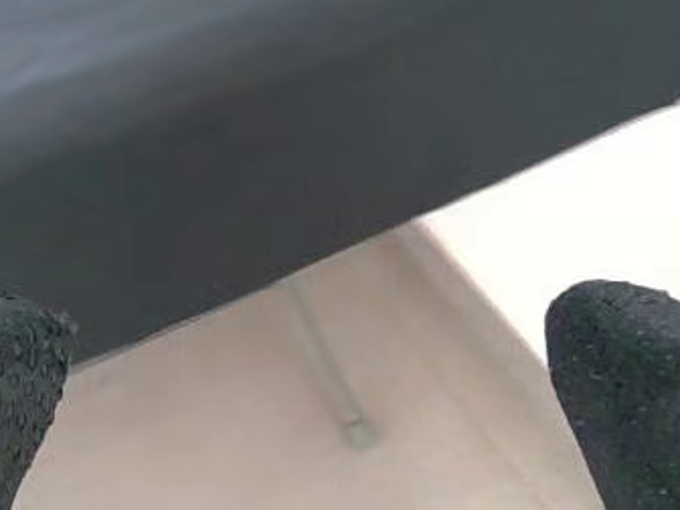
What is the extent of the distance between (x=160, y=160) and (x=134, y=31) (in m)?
0.035

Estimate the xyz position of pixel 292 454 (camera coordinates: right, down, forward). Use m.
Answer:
(-0.052, 0.216, 0.901)

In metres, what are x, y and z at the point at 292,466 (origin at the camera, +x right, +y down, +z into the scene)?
(-0.052, 0.227, 0.895)

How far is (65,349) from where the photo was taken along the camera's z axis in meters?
0.102

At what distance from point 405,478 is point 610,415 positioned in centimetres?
83.5

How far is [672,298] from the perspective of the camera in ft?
0.305

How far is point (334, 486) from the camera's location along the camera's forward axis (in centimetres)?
88.8

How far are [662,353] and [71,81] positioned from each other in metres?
0.168

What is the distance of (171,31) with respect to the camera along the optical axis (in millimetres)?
217

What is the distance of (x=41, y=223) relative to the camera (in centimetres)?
21.2

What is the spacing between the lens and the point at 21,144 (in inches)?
7.98

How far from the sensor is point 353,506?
34.65 inches

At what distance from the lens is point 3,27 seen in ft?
0.710

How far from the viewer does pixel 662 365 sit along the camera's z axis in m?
0.083

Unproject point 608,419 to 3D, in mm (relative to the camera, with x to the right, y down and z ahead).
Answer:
(28, 17, 92)

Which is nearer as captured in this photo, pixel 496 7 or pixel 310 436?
pixel 496 7

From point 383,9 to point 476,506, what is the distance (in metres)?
0.744

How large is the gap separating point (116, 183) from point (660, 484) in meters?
0.167

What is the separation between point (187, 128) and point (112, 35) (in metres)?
0.032
